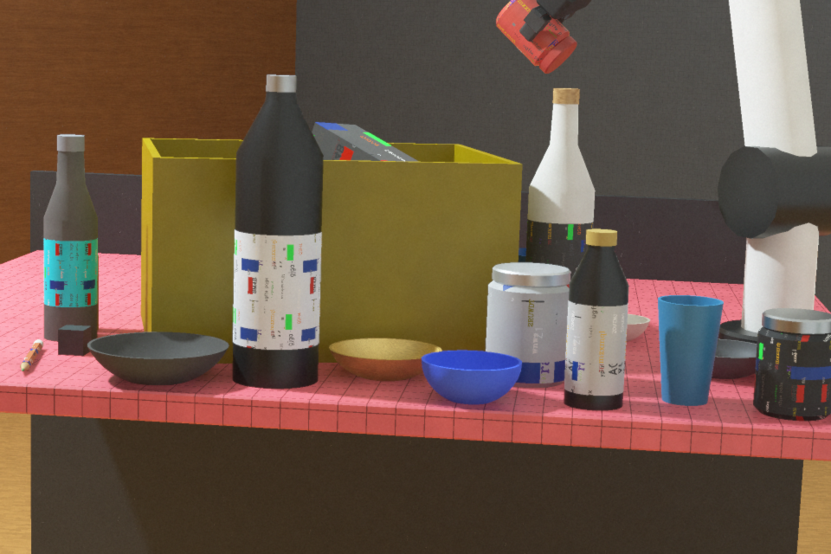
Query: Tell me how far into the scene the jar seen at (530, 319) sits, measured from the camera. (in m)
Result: 1.64 meters
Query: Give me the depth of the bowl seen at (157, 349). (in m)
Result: 1.69 meters
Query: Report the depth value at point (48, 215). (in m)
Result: 1.80 meters
